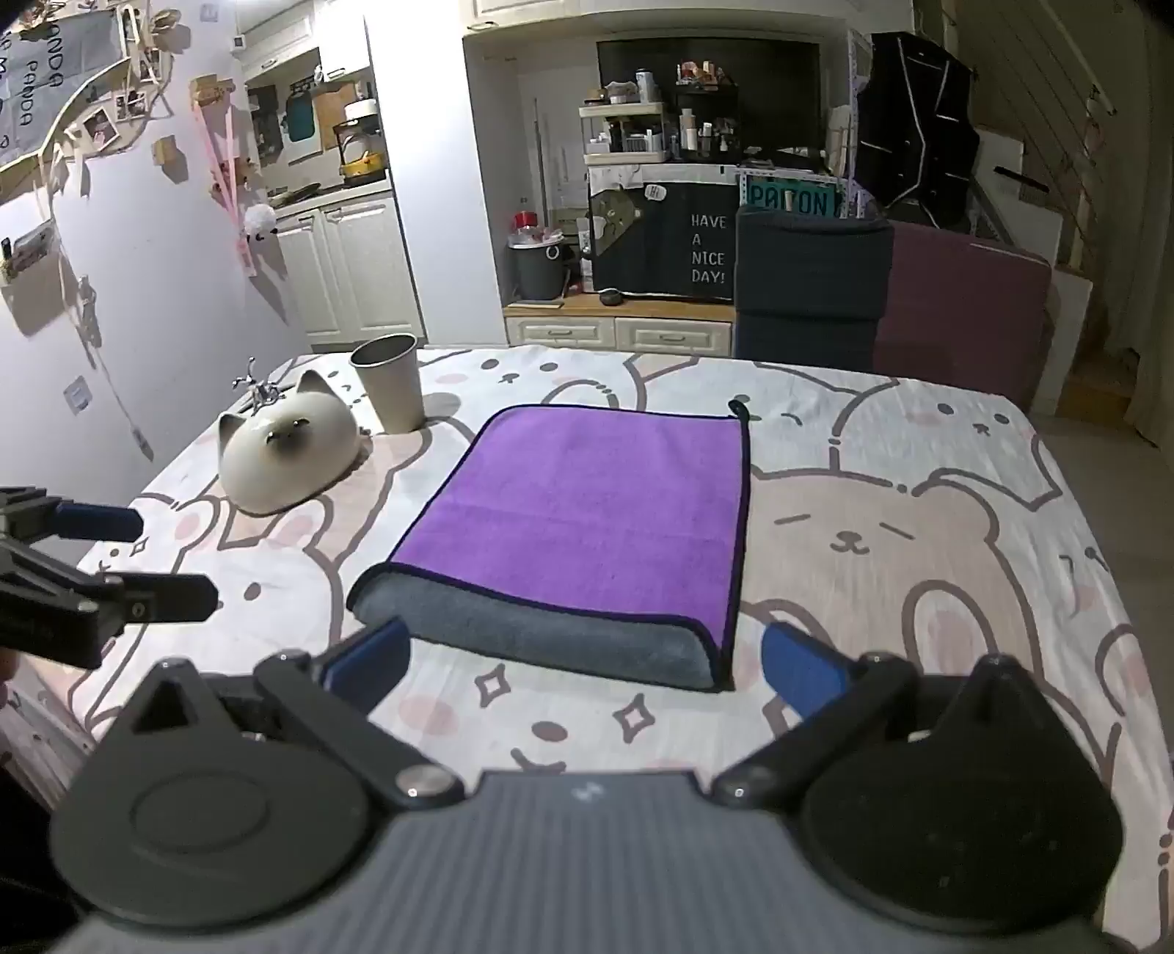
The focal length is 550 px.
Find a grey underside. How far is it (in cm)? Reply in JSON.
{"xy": [666, 654], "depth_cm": 36.0}
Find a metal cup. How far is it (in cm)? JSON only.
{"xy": [385, 365], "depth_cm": 56.5}
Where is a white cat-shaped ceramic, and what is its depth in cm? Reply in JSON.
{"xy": [279, 455], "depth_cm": 51.2}
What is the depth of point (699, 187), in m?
1.842
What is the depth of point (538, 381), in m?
0.700
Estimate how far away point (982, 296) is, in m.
1.493
